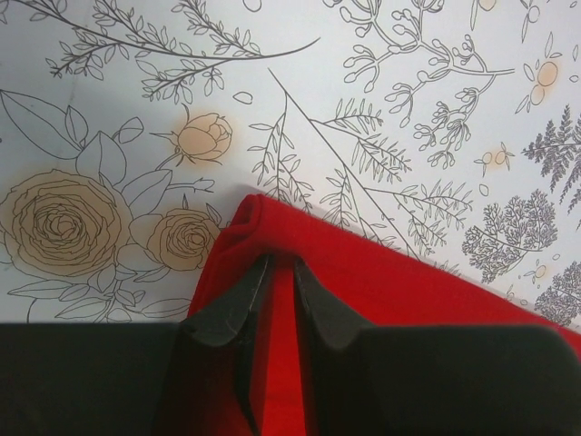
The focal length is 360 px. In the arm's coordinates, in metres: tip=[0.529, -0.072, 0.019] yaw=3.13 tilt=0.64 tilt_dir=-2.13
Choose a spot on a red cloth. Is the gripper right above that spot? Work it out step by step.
Red cloth: at (394, 290)
Going straight down, the gripper lands at: (280, 264)
Gap right in the picture: about 0.062 m
Gap up in the picture: about -0.026 m
Picture right, in the arm's axes = (cos(yaw), sin(yaw)) = (cos(3.13), sin(3.13)) = (-1.000, 0.012)
Picture up, in the arm's axes = (-sin(yaw), cos(yaw)) = (-0.012, -1.000)
Move = gap right * picture right + gap up * picture up = 0.062 * (-1.000, 0.012) + (-0.026) * (-0.012, -1.000) = (-0.062, 0.027) m
Goal = tip + move = (0.529, -0.072) + (-0.062, 0.027) = (0.467, -0.045) m
Length of the move = sqrt((-0.062)^2 + 0.027^2) = 0.068 m
Lined up (within 0.02 m)? 0.068 >= 0.02, so no
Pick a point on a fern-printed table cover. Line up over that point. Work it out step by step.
Fern-printed table cover: at (416, 123)
Going straight down, the gripper lands at: (280, 264)
Gap right in the picture: about 0.064 m
Gap up in the picture: about 0.056 m
Picture right, in the arm's axes = (cos(yaw), sin(yaw)) = (cos(3.13), sin(3.13)) = (-1.000, 0.012)
Picture up, in the arm's axes = (-sin(yaw), cos(yaw)) = (-0.012, -1.000)
Move = gap right * picture right + gap up * picture up = 0.064 * (-1.000, 0.012) + 0.056 * (-0.012, -1.000) = (-0.065, -0.055) m
Goal = tip + move = (0.529, -0.072) + (-0.065, -0.055) = (0.464, -0.127) m
Length of the move = sqrt((-0.065)^2 + (-0.055)^2) = 0.085 m
Already lined up (within 0.02 m)? 0.085 >= 0.02, so no
